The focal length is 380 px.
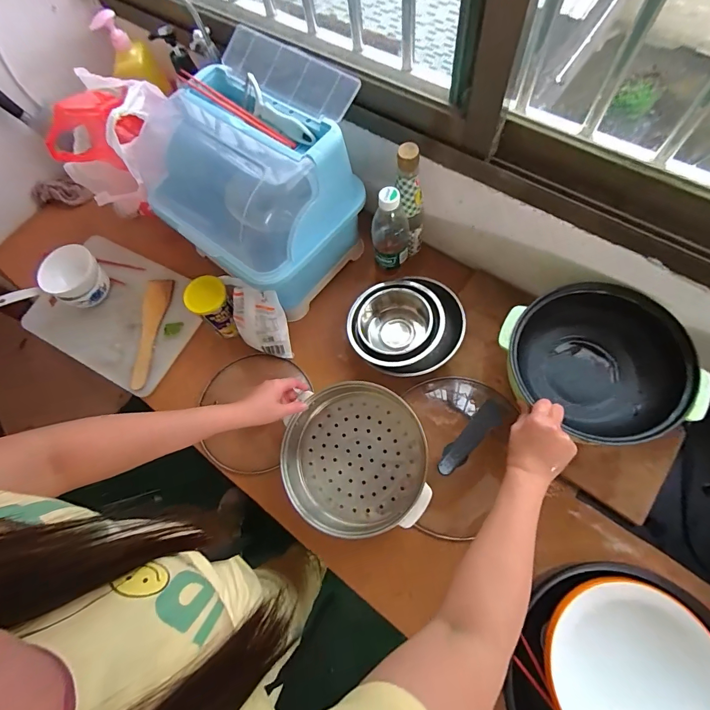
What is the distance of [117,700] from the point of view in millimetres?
194

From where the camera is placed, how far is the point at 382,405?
67.8 centimetres

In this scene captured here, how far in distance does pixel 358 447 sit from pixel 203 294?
0.389 metres

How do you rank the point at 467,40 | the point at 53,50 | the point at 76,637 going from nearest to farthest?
the point at 76,637, the point at 467,40, the point at 53,50

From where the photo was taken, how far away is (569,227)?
0.553 meters

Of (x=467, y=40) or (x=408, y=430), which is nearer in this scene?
(x=467, y=40)

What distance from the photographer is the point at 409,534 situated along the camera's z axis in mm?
626

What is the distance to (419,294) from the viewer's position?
702mm

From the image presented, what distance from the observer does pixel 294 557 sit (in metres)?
0.855

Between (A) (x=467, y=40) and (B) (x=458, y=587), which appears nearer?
(B) (x=458, y=587)

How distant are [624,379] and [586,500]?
20.3 centimetres

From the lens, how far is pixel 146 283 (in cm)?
83.8

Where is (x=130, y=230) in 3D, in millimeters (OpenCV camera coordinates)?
(-546, -302, 926)

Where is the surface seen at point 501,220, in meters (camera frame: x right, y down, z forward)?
(0.239, -0.220, 0.621)

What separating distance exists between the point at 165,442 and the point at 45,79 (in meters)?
0.888

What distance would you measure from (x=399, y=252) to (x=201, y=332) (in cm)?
42.1

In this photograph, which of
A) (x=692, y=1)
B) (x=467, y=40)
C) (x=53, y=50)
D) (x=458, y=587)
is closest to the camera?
(x=458, y=587)

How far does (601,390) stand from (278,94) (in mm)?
707

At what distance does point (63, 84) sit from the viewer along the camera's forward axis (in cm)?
84.0

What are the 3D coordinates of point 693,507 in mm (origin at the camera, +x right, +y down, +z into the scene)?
(536, 242, 604)

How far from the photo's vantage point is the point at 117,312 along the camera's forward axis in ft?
2.693

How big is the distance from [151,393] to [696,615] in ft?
2.920
